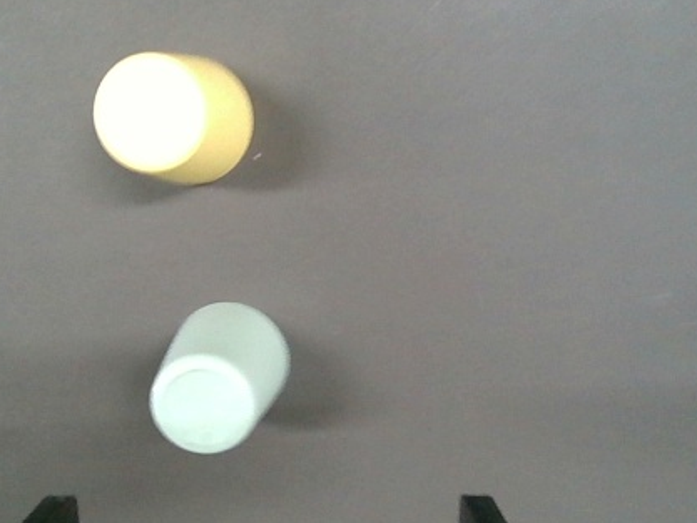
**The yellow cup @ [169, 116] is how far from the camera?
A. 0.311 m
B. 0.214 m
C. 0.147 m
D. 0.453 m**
A.

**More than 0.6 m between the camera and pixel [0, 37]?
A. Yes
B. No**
B.

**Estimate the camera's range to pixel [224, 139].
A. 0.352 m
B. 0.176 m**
A.

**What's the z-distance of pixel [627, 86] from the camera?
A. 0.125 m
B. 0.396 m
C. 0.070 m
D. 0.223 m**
B.

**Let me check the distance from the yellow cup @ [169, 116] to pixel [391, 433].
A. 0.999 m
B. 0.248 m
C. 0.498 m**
B.

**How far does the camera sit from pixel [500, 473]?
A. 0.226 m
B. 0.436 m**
B.

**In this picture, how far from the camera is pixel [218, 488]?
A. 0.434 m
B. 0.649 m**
A.

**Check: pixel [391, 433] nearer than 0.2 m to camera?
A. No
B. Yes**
A.

